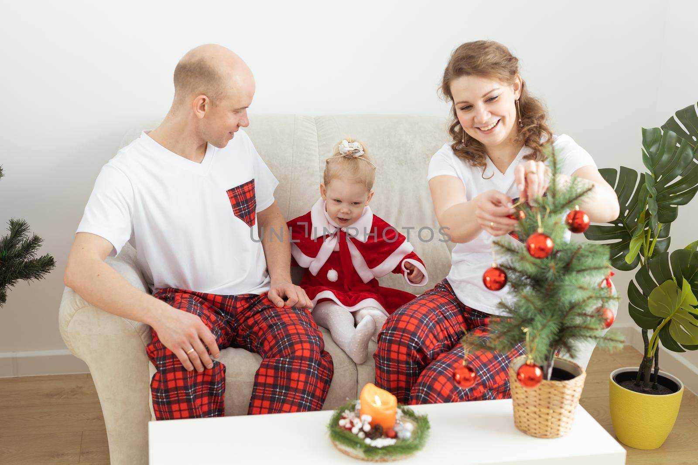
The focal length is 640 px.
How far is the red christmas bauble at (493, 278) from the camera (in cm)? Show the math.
Edges: (482, 278), (507, 278)
True size ≈ 4.4 cm
Apparent size = 507 − 482 = 25 px
Depth = focal length × true size / apparent size = 640 × 4.4 / 25 = 112.6 cm
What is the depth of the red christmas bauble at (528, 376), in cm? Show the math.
Edges: (516, 375), (543, 375)
True size ≈ 4.5 cm
Apparent size = 543 − 516 = 27 px
Depth = focal length × true size / apparent size = 640 × 4.5 / 27 = 106.7 cm
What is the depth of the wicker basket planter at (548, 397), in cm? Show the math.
Edges: (556, 358), (556, 438)
True size ≈ 14.5 cm
Apparent size = 438 − 358 = 80 px
Depth = focal length × true size / apparent size = 640 × 14.5 / 80 = 116.0 cm
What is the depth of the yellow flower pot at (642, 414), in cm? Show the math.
Edges: (636, 367), (636, 449)
True size ≈ 25.8 cm
Apparent size = 449 − 367 = 82 px
Depth = focal length × true size / apparent size = 640 × 25.8 / 82 = 201.4 cm
